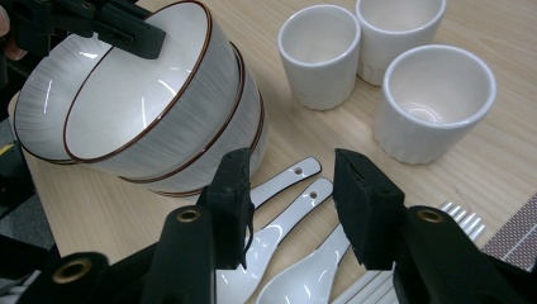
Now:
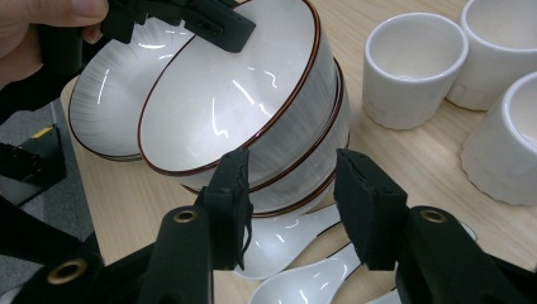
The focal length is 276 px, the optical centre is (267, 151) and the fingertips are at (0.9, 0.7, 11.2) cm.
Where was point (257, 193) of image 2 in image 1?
[180, 174]
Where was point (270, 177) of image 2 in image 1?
[191, 157]
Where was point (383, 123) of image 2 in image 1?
[308, 105]
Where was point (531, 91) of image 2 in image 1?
[409, 67]
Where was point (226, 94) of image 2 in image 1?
[154, 93]
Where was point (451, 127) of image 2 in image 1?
[367, 103]
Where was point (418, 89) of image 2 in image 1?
[323, 72]
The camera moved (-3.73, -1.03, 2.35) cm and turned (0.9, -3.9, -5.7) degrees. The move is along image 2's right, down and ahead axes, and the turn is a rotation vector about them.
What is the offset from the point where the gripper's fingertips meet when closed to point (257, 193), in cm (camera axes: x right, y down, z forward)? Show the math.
Match in image 1: (180, 174)
Lens distortion: small
With the camera's turn undone = (180, 174) rotated by (-0.9, 3.9, 5.7) degrees = (198, 170)
Disparity in x = 198 − 257 = -59 px
Pixels from centre = 198 − 267 = -69 px
Depth = (focal length × move right − pixels from centre × move ahead) / disparity = (276 × (-3.73) − (-69) × 2.35) / (-59) = (-1029.48 − (-162.15)) / (-59) = -867.33 / (-59) = 14.7 cm
Right of the camera = (x − centre x) × depth / focal length = (257 − 267) × 14.7 / 276 = -0.5 cm
Down from the camera = (y − centre y) × depth / focal length = (193 − 151) × 14.7 / 276 = 2.2 cm
Offset = (right, down, depth) − fingertips = (-0.5, 2.2, 14.7) − (0.9, 0.7, 11.2) = (-1.4, 1.5, 3.5) cm
If I closed now, would that point be between the fingertips? no
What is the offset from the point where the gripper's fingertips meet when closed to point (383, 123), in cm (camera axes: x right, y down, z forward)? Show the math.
Match in image 1: (308, 105)
Lens distortion: small
With the camera's turn undone = (308, 105) rotated by (-0.9, 3.9, 5.7) degrees = (332, 114)
Disparity in x = 332 − 383 = -51 px
Pixels from centre = 332 − 267 = 65 px
Depth = (focal length × move right − pixels from centre × move ahead) / disparity = (276 × (-3.73) − 65 × 2.35) / (-51) = (-1029.48 − 152.75) / (-51) = -1182.23 / (-51) = 23.2 cm
Right of the camera = (x − centre x) × depth / focal length = (383 − 267) × 23.2 / 276 = 9.8 cm
Down from the camera = (y − centre y) × depth / focal length = (123 − 151) × 23.2 / 276 = -2.4 cm
Offset = (right, down, depth) − fingertips = (9.8, -2.4, 23.2) − (0.9, 0.7, 11.2) = (8.9, -3.1, 12.0) cm
If I closed now, would that point be between the fingertips? no
